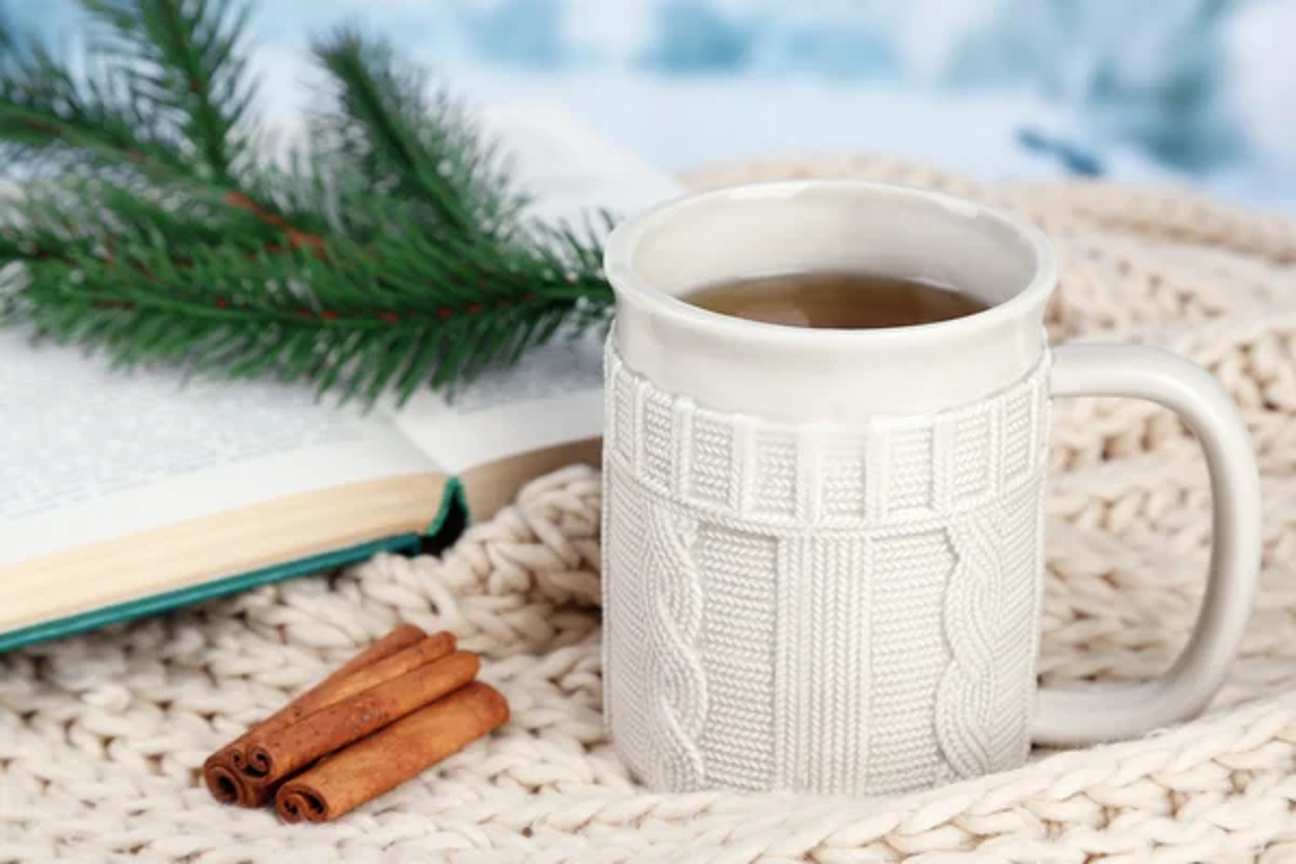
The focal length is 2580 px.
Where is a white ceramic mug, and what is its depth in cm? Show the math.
Pixel: (862, 506)
Edges: (681, 201), (1011, 765)
Apparent size = sqrt((1011 - 681)^2 + (765 - 201)^2) = 653 px
Real size ≈ 12.3 cm
Distance = focal length * real size / apparent size = 2580 * 12.3 / 653 = 48.6 cm
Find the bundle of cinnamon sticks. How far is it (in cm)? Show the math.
Pixel: (359, 731)
Edges: (217, 798), (476, 675)
Apparent size = sqrt((476 - 217)^2 + (798 - 675)^2) = 287 px
Real size ≈ 5.8 cm
Distance = focal length * real size / apparent size = 2580 * 5.8 / 287 = 52.1 cm
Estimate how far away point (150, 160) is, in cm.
66.9
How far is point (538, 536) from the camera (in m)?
0.57
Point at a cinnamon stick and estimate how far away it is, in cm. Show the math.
Pixel: (392, 754)
Edges: (279, 815), (502, 696)
Apparent size = sqrt((502 - 279)^2 + (815 - 696)^2) = 253 px
Real size ≈ 5.1 cm
Distance = focal length * real size / apparent size = 2580 * 5.1 / 253 = 52.0 cm
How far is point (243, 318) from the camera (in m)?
0.61
